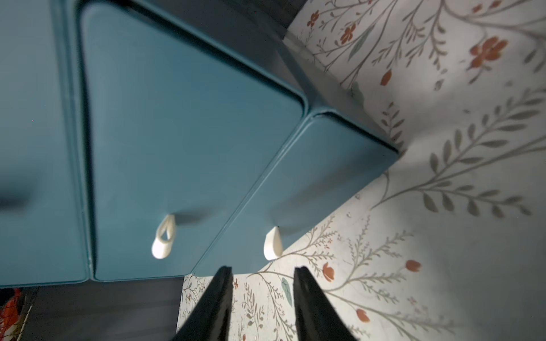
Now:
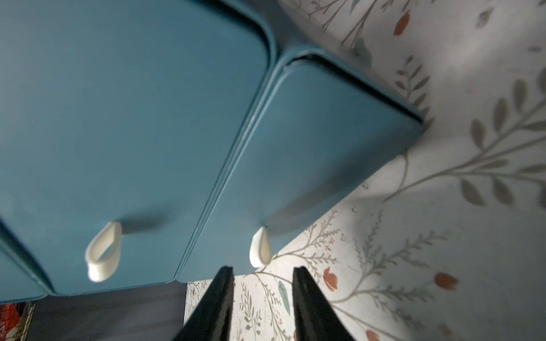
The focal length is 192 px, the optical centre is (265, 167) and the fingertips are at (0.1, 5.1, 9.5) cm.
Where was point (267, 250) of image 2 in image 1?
[279, 245]
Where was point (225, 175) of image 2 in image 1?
[257, 186]
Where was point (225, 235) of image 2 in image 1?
[246, 232]
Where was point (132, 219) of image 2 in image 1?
[186, 213]
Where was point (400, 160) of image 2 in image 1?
[383, 178]
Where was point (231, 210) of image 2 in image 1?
[253, 214]
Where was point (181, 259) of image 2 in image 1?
[204, 252]
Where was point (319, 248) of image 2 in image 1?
[319, 247]
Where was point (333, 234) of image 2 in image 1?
[331, 235]
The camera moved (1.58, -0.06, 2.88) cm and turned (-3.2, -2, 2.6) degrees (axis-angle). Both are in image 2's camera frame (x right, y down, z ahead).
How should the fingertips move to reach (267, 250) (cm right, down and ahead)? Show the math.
Match in image 1: (279, 245)
Lens distortion: small
Without the rotation = (279, 245) rotated by (3.2, 2, -2.6) degrees = (289, 232)
Shift in x = 289 - 267 = 22 px
Pixels from centre = 289 - 265 = 24 px
Depth = (focal length × move right - pixels from centre × move ahead) / shift = (192 × 1.58 - 24 × 2.88) / 22 = (303.36 - 69.12) / 22 = 234.24 / 22 = 10.6 cm
Right of the camera ≈ 0.1 cm
Down from the camera ≈ 4.3 cm
Offset = (right, down, depth) - fingertips = (0.1, 4.3, 10.6) - (0.1, 5.1, 9.5) = (0.0, -0.8, 1.1) cm
Would closing now pinch that exact spot? maybe
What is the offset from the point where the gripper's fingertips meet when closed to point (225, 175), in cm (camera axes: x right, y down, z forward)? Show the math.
Match in image 1: (257, 186)
Lens distortion: small
Without the rotation = (257, 186) rotated by (3.2, 2, -2.6) degrees = (264, 175)
Shift in x = 264 - 225 = 39 px
Pixels from centre = 264 - 265 = -1 px
Depth = (focal length × move right - pixels from centre × move ahead) / shift = (192 × 1.58 - (-1) × 2.88) / 39 = (303.36 - (-2.88)) / 39 = 306.24 / 39 = 7.9 cm
Right of the camera = (x - centre x) × depth / focal length = (225 - 265) × 7.9 / 192 = -1.6 cm
Down from the camera = (y - centre y) × depth / focal length = (175 - 167) × 7.9 / 192 = 0.3 cm
Offset = (right, down, depth) - fingertips = (-1.6, 0.3, 7.9) - (0.1, 5.1, 9.5) = (-1.7, -4.8, -1.6) cm
Would closing now pinch that exact spot? no
